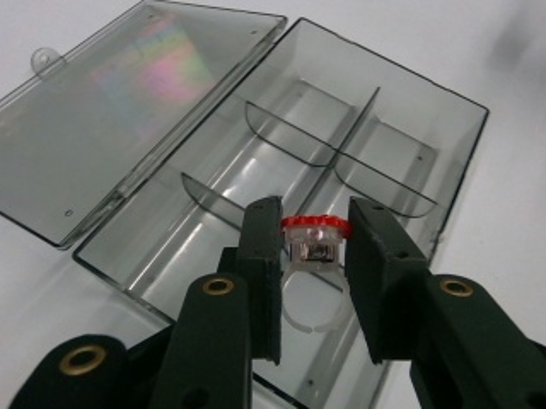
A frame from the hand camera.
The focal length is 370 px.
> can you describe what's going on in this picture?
a dark gripper is holding a small clear ring-shaped item with a red top. below it, a see-through plastic case with dividers sits open on a white surface. the case looks otherwise empty.
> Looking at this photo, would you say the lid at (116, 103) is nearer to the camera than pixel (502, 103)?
Yes.
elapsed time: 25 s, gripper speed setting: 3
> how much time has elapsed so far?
25 seconds
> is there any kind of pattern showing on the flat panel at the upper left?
yes, there's a faint rainbow-like sheen of pink, yellow and green on it.
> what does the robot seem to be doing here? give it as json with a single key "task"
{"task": "placing a small ring-like item into a clear divided box"}
